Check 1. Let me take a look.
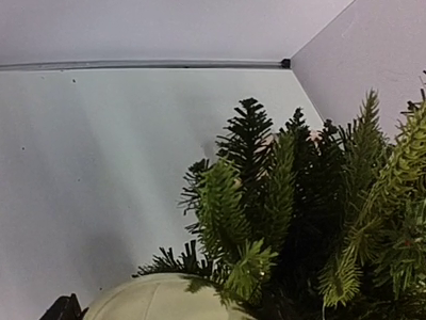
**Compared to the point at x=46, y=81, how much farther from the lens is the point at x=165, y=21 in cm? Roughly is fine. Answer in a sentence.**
The additional distance from the camera to the point at x=165, y=21, beyond the point at x=46, y=81, is 9cm.

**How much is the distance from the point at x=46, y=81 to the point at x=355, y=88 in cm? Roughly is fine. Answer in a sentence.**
Between the point at x=46, y=81 and the point at x=355, y=88, the distance is 72cm.

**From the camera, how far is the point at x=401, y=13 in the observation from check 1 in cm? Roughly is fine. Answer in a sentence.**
The point at x=401, y=13 in the observation from check 1 is at a depth of 73cm.

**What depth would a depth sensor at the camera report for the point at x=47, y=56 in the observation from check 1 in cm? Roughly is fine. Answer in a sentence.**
Looking through the camera, the point at x=47, y=56 in the observation from check 1 is about 48cm away.

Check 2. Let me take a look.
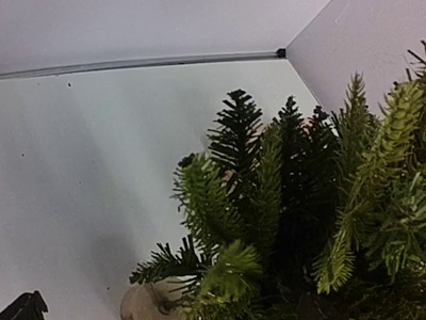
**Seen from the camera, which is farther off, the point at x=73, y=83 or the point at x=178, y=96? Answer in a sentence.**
Comparing how far the point at x=73, y=83 and the point at x=178, y=96 are from the camera, the farther is the point at x=178, y=96.

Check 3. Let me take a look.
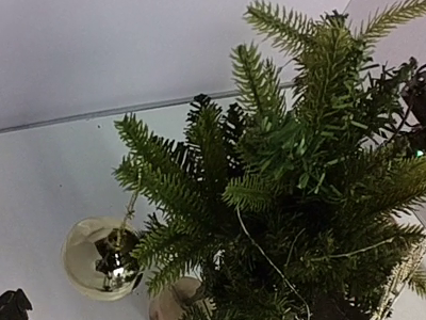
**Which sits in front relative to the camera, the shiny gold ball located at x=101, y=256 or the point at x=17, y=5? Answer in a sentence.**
Measured from the camera, the closer of the shiny gold ball located at x=101, y=256 and the point at x=17, y=5 is the shiny gold ball located at x=101, y=256.

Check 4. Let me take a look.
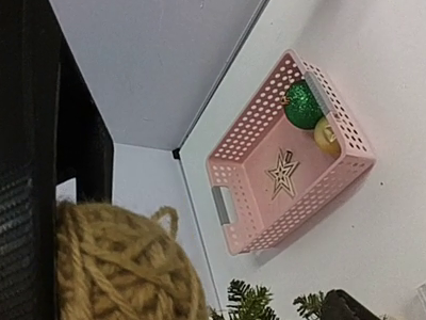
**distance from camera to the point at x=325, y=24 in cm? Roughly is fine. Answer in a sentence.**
The estimated depth of the point at x=325, y=24 from the camera is 58cm.

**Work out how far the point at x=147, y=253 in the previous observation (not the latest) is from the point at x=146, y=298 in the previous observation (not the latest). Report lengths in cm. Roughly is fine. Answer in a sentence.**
The segment joining the point at x=147, y=253 in the previous observation (not the latest) and the point at x=146, y=298 in the previous observation (not the latest) has a length of 28cm.

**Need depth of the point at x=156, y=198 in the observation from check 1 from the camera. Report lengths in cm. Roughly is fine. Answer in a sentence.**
The range from the camera to the point at x=156, y=198 in the observation from check 1 is 49cm.

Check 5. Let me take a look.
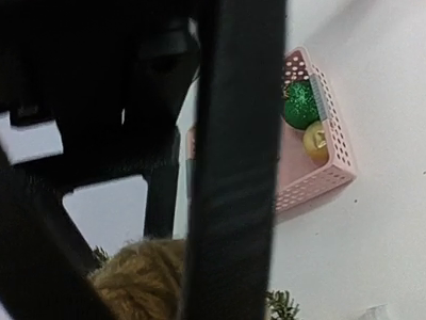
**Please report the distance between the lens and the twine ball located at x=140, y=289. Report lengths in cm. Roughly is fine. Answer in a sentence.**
Seen from the camera, the twine ball located at x=140, y=289 lies at a depth of 6cm.

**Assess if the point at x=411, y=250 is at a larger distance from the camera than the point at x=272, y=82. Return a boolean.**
True

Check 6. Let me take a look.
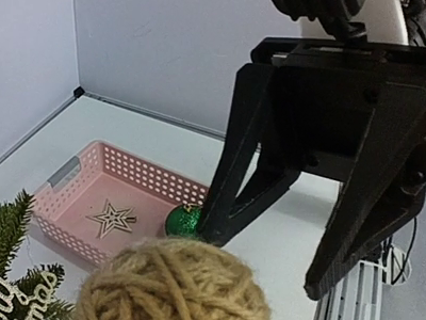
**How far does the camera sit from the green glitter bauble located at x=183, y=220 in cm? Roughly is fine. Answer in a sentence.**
From the viewpoint of this photo, the green glitter bauble located at x=183, y=220 is 59cm away.

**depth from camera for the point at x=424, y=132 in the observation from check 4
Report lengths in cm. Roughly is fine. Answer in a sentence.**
The z-distance from the camera to the point at x=424, y=132 in the observation from check 4 is 41cm.

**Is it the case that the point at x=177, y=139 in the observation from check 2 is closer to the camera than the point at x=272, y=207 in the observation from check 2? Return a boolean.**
False

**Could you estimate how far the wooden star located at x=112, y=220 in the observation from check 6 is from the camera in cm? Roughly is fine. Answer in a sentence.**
The estimated depth of the wooden star located at x=112, y=220 in the observation from check 6 from the camera is 65cm.

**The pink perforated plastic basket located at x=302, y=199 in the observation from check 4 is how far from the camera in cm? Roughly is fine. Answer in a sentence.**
Relative to the camera, the pink perforated plastic basket located at x=302, y=199 in the observation from check 4 sits at a depth of 50cm.

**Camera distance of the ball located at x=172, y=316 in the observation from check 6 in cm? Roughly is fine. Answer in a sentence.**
Relative to the camera, the ball located at x=172, y=316 in the observation from check 6 sits at a depth of 5cm.

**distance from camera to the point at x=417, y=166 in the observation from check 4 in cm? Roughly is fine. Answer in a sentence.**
The scene depth at the point at x=417, y=166 in the observation from check 4 is 42cm.

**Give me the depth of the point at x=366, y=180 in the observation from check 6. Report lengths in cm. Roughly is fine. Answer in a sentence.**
As far as I can tell, the point at x=366, y=180 in the observation from check 6 is 11cm from the camera.

